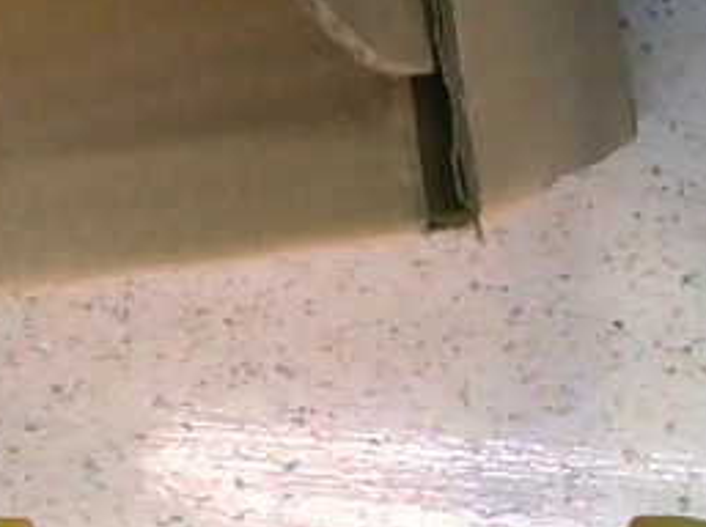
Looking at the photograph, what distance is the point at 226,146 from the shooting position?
11.6 cm

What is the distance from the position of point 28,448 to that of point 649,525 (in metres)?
0.286

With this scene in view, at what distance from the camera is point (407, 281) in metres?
0.294

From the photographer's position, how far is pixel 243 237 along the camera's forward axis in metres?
0.117

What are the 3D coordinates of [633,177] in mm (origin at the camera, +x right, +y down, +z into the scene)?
(69, -22, 269)

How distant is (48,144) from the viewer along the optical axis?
124mm

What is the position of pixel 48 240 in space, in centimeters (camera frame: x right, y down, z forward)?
(-3.6, -0.3, 12.6)

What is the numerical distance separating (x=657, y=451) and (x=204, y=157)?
0.198 metres

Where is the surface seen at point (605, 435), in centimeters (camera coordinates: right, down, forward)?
(6.5, 4.4, 28.5)

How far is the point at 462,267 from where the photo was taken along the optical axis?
0.288m

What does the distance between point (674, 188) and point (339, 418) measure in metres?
0.112

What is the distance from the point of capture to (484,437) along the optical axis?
295 mm

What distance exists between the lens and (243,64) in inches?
4.45

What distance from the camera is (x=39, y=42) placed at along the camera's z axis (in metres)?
0.121

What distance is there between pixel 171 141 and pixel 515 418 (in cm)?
19.3

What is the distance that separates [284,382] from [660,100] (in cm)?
13.0

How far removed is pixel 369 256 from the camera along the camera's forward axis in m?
0.296
